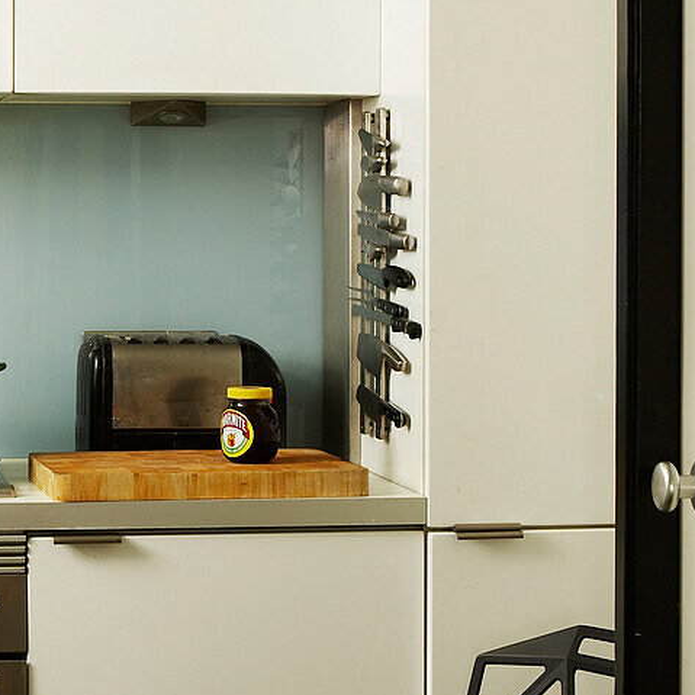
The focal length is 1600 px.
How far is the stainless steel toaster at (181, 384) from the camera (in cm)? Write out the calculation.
Edge pixels: (76, 391), (285, 391)
Actual size ~ 36.3 cm
Size in the image = 285 - 76 = 209 px
Depth = focal length * actual size / size in the image = 1600 * 36.3 / 209 = 277.9 cm
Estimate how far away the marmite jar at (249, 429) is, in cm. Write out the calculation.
Edge pixels: (249, 386), (249, 464)
Actual size ~ 12.4 cm
Size in the image = 464 - 386 = 78 px
Depth = focal length * actual size / size in the image = 1600 * 12.4 / 78 = 254.4 cm
